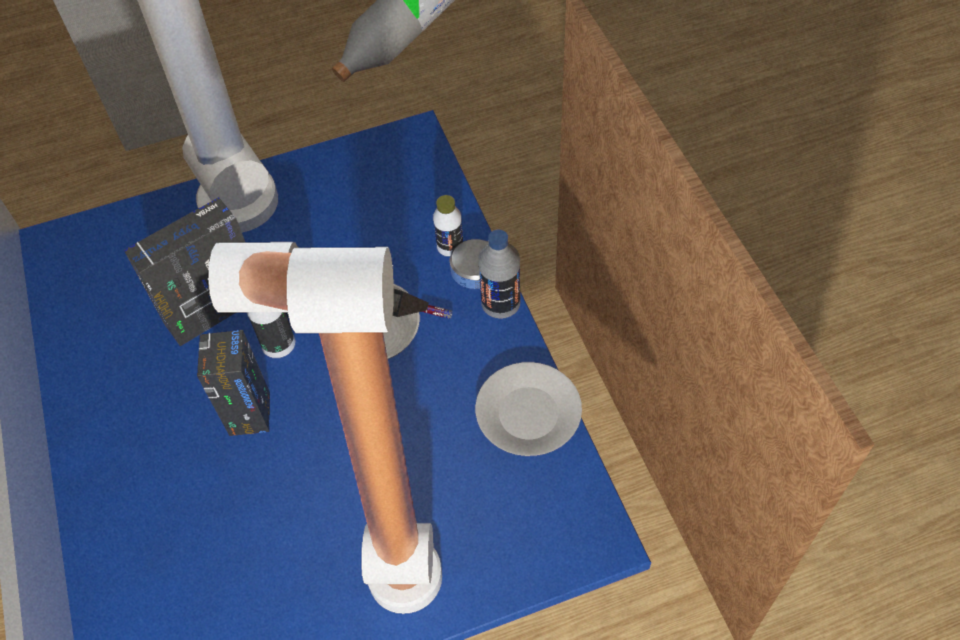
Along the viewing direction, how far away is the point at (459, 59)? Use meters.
3.07 meters
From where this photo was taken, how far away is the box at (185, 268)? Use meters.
1.52 meters
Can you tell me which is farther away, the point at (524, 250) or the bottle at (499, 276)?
the point at (524, 250)
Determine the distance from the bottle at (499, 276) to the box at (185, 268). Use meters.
0.48 meters
